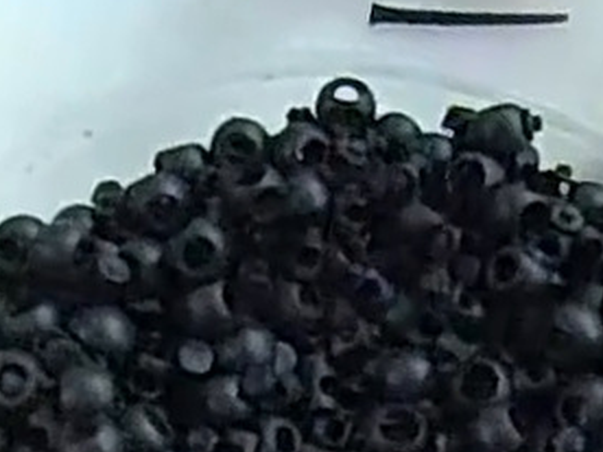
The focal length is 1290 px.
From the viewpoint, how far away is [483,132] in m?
0.340

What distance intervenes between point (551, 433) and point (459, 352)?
1.26 inches

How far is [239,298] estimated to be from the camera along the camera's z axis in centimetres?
32.6

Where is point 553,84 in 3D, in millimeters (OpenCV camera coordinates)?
(78, -44, 398)

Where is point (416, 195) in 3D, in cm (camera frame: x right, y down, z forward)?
(3.0, -0.8, 33.2)

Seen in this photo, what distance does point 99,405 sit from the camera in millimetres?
295

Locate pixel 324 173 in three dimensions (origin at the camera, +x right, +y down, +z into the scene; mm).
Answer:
(6, -14, 336)

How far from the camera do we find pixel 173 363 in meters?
0.314

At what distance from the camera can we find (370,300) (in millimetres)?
327

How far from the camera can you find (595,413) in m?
0.297

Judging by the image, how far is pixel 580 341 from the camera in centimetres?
30.6

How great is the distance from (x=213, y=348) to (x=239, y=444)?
0.086 feet

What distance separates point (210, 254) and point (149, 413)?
0.042m

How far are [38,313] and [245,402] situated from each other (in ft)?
0.181

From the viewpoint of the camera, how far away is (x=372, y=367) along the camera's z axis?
1.047 ft

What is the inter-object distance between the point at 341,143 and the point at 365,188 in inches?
0.58

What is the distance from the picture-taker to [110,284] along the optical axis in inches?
12.59

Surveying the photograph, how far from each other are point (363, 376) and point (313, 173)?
5.6 cm
